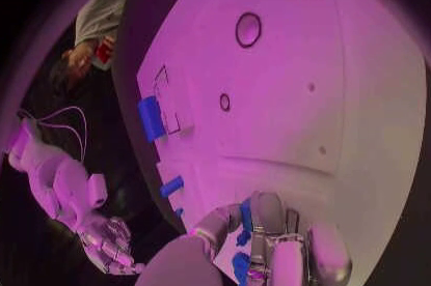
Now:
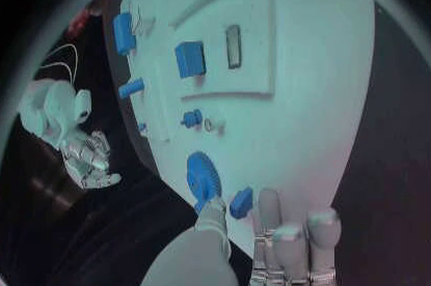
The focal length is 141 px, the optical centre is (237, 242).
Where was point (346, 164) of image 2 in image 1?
out of view
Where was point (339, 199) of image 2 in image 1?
out of view
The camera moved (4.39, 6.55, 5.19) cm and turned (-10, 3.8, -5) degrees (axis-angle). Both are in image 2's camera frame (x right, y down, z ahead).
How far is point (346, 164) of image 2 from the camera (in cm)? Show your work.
Same point in image 1: out of view, so can't triangulate
Depth by eye ~ 6.4 cm
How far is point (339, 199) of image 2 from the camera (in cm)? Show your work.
Same point in image 1: out of view, so can't triangulate
Depth by eye ~ 7.9 cm
